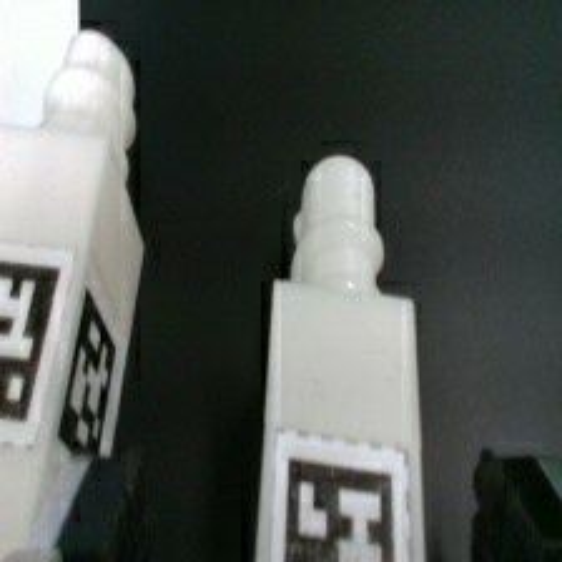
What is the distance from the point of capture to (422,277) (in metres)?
0.121

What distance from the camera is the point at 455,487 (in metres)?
0.103

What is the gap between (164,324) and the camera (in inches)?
4.52

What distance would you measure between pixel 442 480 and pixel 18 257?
4.14 inches

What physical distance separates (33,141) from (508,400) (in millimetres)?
128

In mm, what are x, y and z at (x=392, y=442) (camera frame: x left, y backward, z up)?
(-20, -73, -17)

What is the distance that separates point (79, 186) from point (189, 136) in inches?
1.91

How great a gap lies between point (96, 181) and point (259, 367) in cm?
4.9

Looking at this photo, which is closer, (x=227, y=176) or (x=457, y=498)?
(x=457, y=498)

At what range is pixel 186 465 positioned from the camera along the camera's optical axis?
0.103 metres

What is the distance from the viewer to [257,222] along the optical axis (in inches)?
4.95

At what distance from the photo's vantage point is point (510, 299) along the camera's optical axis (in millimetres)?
119

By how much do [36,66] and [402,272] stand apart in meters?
0.133

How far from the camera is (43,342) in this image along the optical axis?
0.081 metres

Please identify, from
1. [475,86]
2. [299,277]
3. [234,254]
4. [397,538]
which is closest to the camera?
[397,538]

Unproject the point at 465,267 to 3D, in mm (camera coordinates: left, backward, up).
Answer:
(-55, -122, 2)

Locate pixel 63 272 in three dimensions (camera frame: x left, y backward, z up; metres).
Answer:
(0.047, -0.085, 0.001)

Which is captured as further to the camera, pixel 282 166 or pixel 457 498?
pixel 282 166

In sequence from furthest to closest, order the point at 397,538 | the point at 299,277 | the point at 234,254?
the point at 234,254 → the point at 299,277 → the point at 397,538

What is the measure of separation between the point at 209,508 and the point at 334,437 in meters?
0.042

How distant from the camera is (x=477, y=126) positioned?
13.8 centimetres

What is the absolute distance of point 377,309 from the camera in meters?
0.081

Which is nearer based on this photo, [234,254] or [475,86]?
[234,254]
